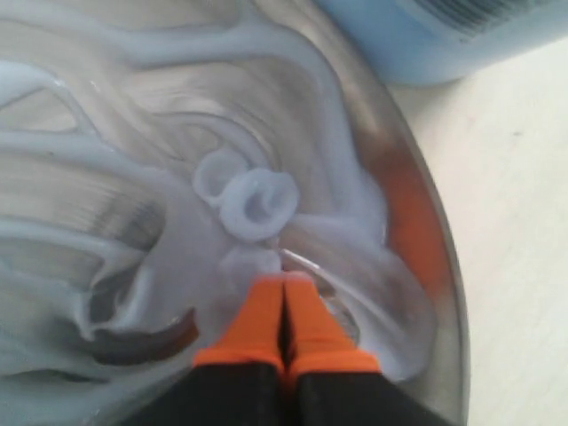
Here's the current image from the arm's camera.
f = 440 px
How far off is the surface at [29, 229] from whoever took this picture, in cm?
10.7 cm.

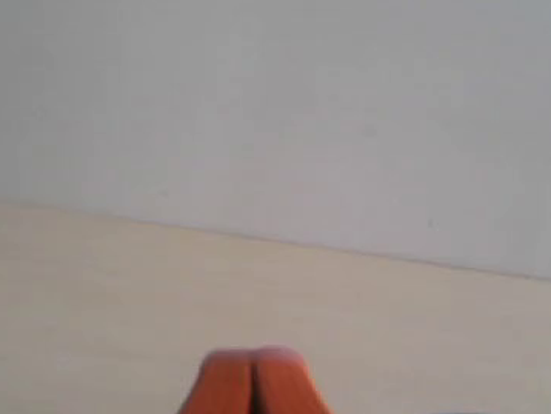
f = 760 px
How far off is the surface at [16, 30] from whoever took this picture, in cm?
59.6 cm.

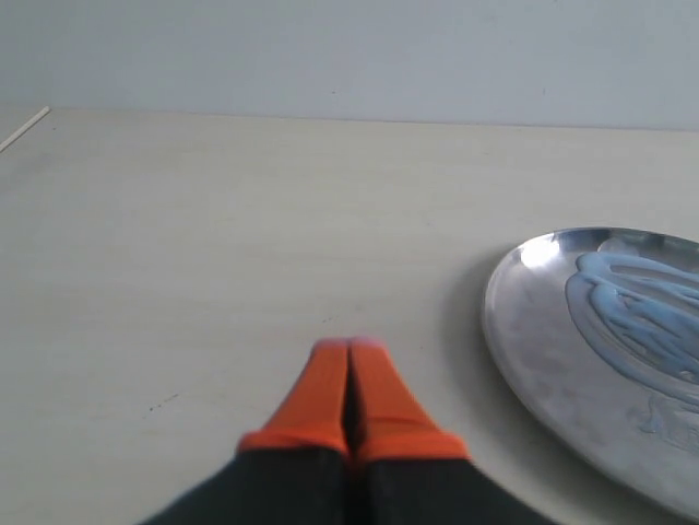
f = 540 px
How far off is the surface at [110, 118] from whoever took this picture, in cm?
61.3 cm.

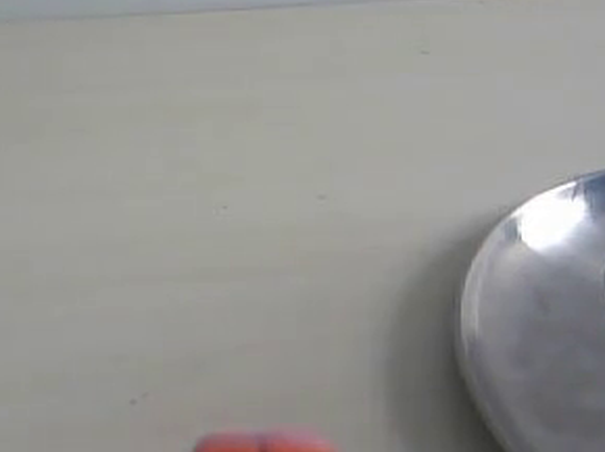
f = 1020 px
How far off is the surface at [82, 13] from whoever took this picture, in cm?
62.9 cm.

